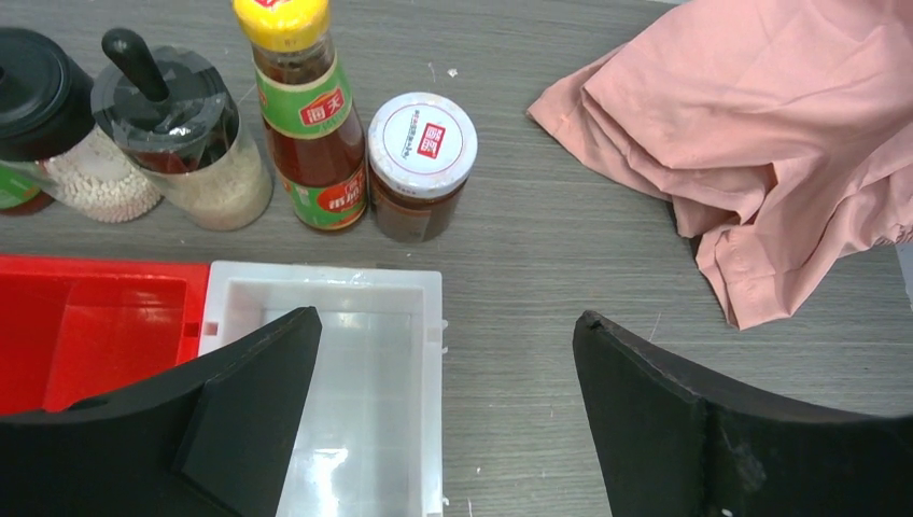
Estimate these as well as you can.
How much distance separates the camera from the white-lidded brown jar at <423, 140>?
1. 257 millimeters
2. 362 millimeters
1
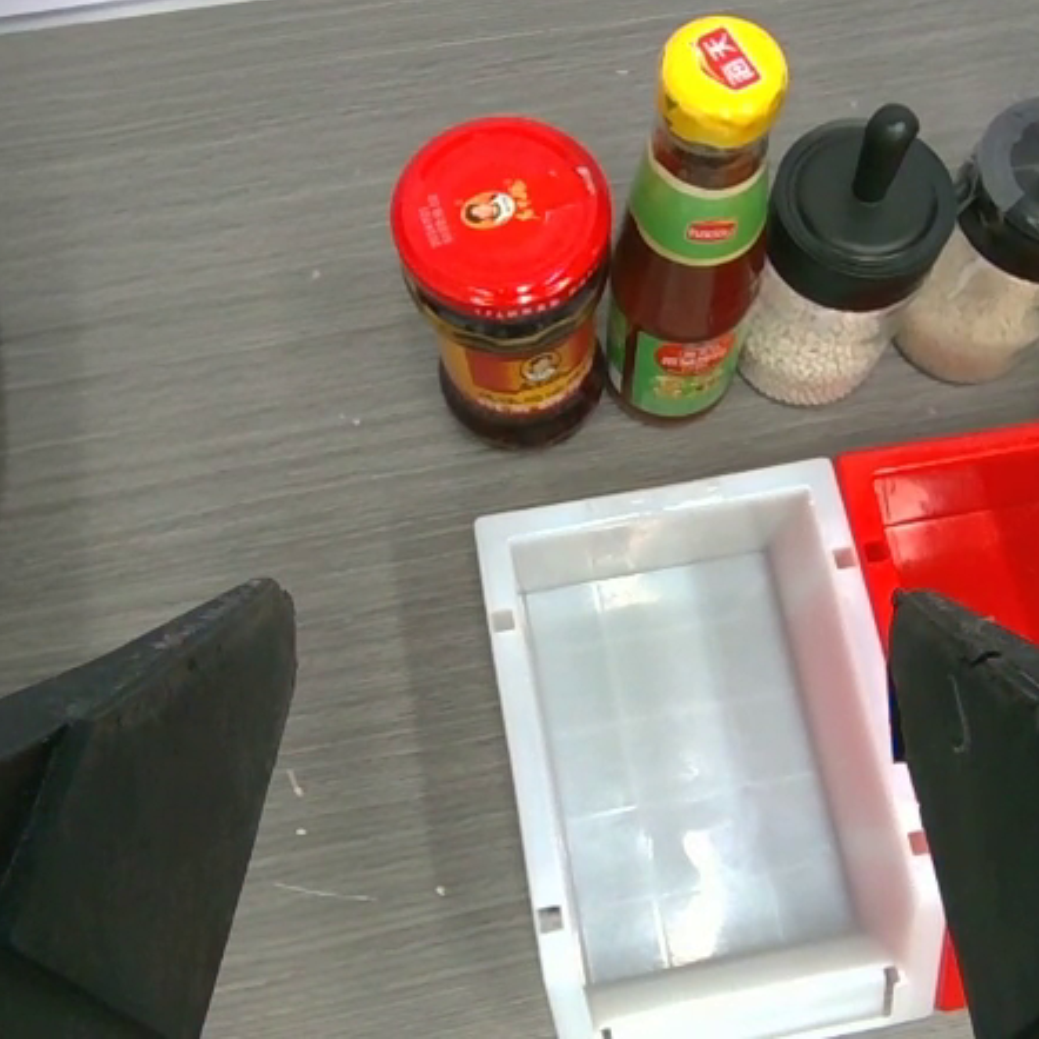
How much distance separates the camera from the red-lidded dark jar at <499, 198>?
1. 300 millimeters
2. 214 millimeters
1
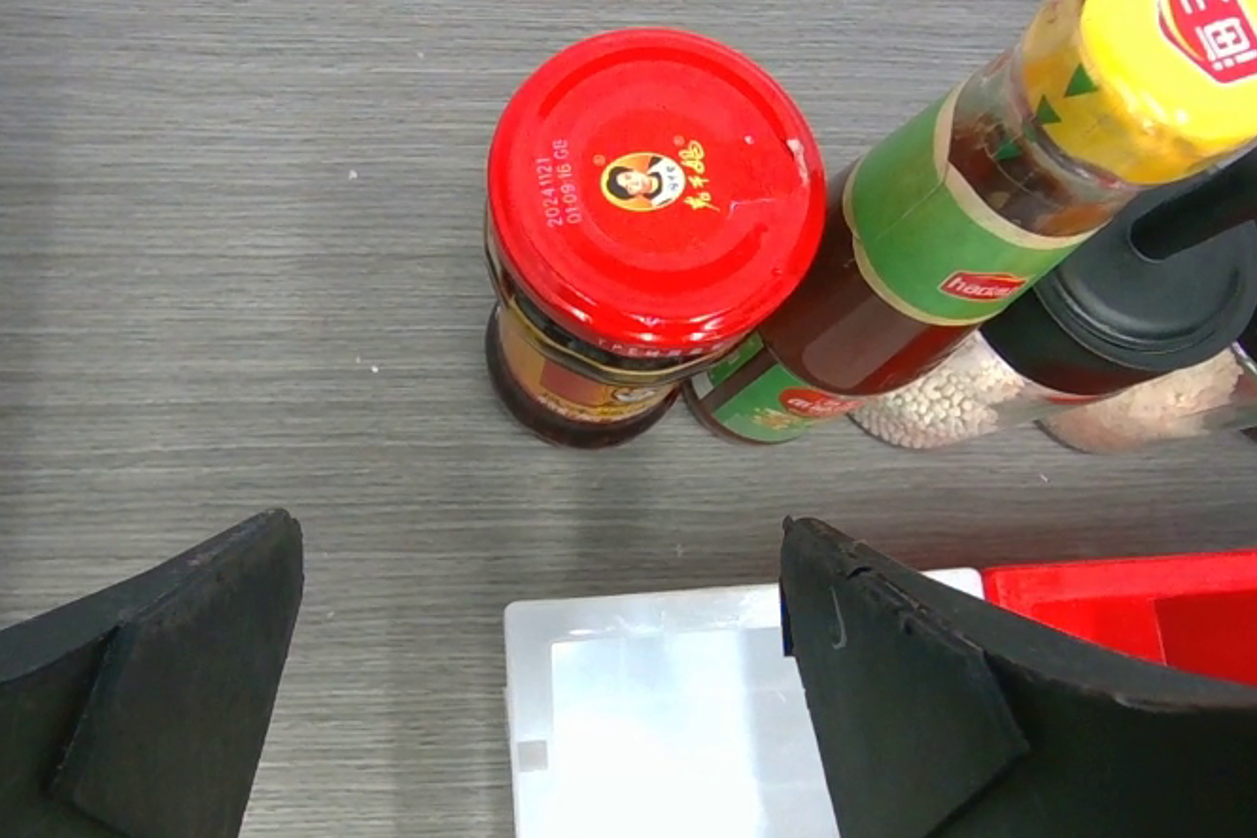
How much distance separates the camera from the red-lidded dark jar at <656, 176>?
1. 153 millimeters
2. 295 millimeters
1
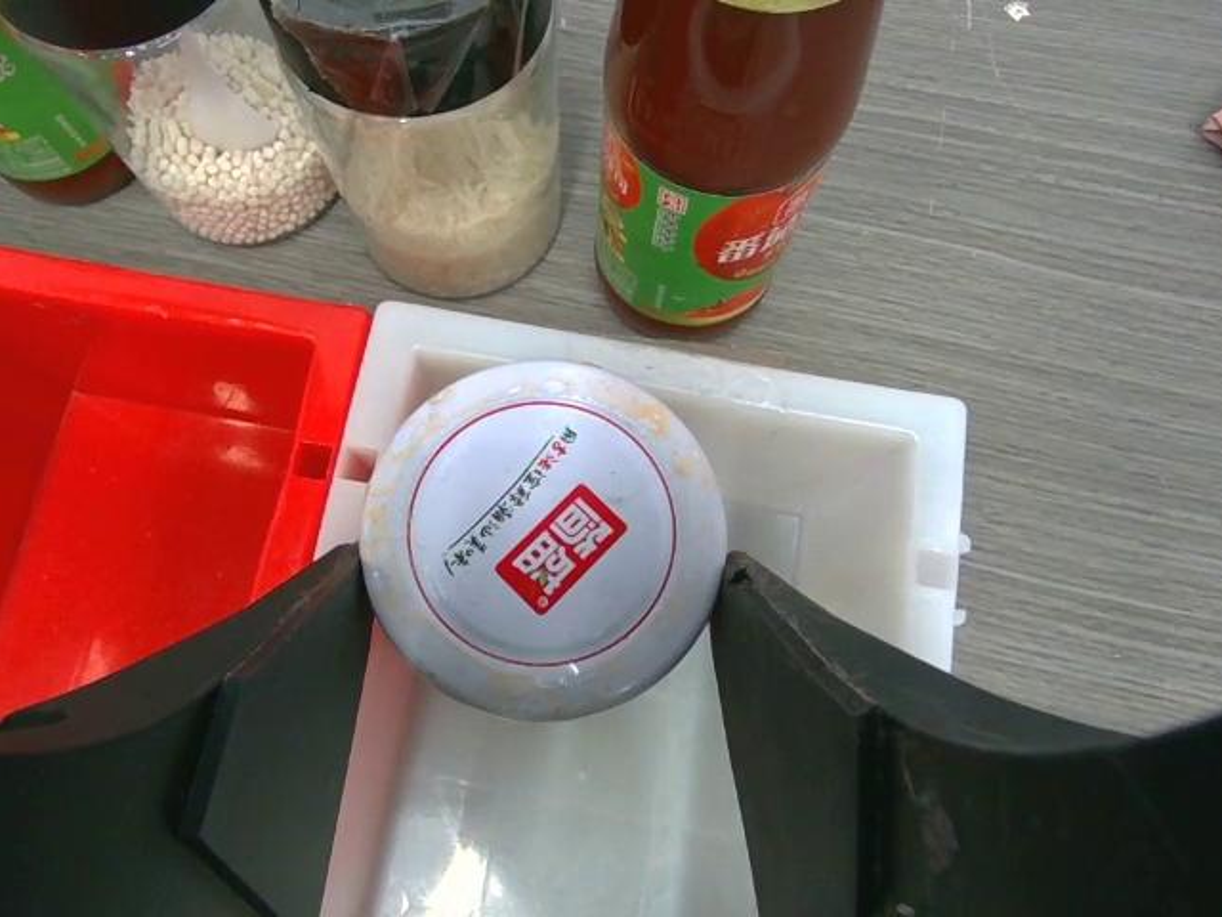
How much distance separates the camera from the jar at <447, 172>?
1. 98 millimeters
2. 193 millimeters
2
